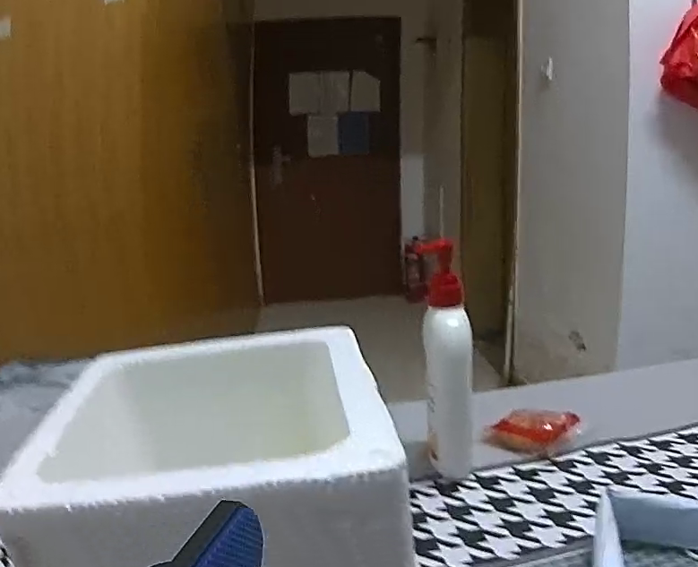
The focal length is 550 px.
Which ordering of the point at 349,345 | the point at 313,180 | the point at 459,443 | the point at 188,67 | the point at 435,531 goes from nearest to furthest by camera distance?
the point at 349,345, the point at 435,531, the point at 459,443, the point at 188,67, the point at 313,180

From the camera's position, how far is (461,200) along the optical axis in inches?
113.91

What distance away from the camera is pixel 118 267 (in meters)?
1.399

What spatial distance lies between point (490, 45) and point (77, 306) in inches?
90.74

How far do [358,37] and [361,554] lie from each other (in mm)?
3956

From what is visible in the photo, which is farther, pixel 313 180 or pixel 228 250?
pixel 313 180

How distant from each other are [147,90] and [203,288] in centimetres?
91.0

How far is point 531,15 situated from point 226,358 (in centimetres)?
201.5

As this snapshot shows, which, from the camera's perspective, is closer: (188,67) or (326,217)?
(188,67)

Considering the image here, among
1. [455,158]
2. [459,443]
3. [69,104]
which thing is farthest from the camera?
[455,158]

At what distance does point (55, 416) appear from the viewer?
0.253 m

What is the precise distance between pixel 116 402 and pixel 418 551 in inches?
9.04

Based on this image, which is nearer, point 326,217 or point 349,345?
point 349,345

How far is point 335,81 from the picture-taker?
3748 mm

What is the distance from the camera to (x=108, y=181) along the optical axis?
4.414 ft

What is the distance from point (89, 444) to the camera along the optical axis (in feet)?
0.862

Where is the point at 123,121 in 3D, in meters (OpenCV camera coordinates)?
(-0.605, -0.422, 1.314)

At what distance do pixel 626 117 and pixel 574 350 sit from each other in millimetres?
795

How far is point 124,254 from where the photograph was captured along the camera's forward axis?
1.392 m

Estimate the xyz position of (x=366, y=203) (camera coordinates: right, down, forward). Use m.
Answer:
(0.110, -0.570, 3.948)

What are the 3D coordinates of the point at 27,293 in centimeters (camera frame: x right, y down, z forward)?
(-93.2, 0.0, 138.6)

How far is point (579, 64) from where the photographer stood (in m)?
1.536

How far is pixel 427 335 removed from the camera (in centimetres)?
43.1
